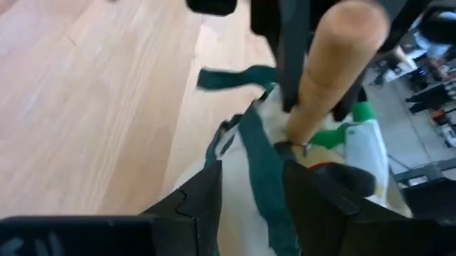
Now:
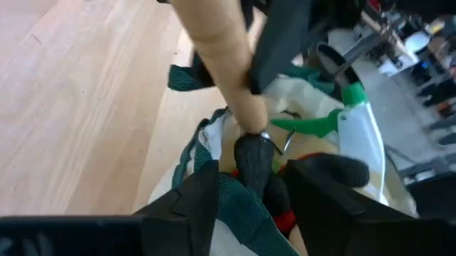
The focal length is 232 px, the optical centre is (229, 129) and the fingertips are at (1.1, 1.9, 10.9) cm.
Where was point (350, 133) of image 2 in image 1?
[357, 146]
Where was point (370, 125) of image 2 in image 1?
[376, 140]
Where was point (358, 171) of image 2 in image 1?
[366, 180]
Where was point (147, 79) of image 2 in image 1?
[170, 79]
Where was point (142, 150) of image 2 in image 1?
[166, 148]
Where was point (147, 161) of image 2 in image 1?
[170, 159]
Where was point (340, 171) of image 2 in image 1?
[349, 180]
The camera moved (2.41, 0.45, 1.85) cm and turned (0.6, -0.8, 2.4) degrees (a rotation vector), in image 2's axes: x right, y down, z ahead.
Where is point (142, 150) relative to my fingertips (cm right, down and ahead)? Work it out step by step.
In image 1: (166, 148)
Lens distortion: small
With the camera's turn undone = (166, 148) rotated by (-0.6, 0.8, -2.4) degrees = (170, 153)
Parallax in x = 170 - 142 = 28 px
Pixels from centre = 170 - 229 = -59 px
Depth = (focal length * move right - pixels from centre * move ahead) / parallax = (232 * 2.41 - (-59) * 1.85) / 28 = (559.12 - (-109.15)) / 28 = 668.27 / 28 = 23.9 cm
Right of the camera = (x - centre x) * depth / focal length = (142 - 229) * 23.9 / 232 = -9.0 cm
Down from the camera = (y - centre y) * depth / focal length = (150 - 129) * 23.9 / 232 = 2.2 cm
From the fingertips = (right, down, depth) - fingertips = (-9.0, 2.2, 23.9) - (1.1, 1.9, 10.9) = (-10.1, 0.3, 13.0) cm
Between the fingers? no
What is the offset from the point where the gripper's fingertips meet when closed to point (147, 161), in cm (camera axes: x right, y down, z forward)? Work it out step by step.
In image 1: (170, 159)
Lens distortion: small
With the camera's turn undone = (170, 159) rotated by (-0.6, 0.8, -2.4) degrees = (175, 164)
Parallax in x = 175 - 147 = 28 px
Pixels from centre = 175 - 229 = -54 px
Depth = (focal length * move right - pixels from centre * move ahead) / parallax = (232 * 2.41 - (-54) * 1.85) / 28 = (559.12 - (-99.9)) / 28 = 659.02 / 28 = 23.5 cm
Right of the camera = (x - centre x) * depth / focal length = (147 - 229) * 23.5 / 232 = -8.3 cm
Down from the camera = (y - centre y) * depth / focal length = (161 - 129) * 23.5 / 232 = 3.2 cm
From the fingertips = (right, down, depth) - fingertips = (-8.3, 3.2, 23.5) - (1.1, 1.9, 10.9) = (-9.4, 1.3, 12.6) cm
Between the fingers? no
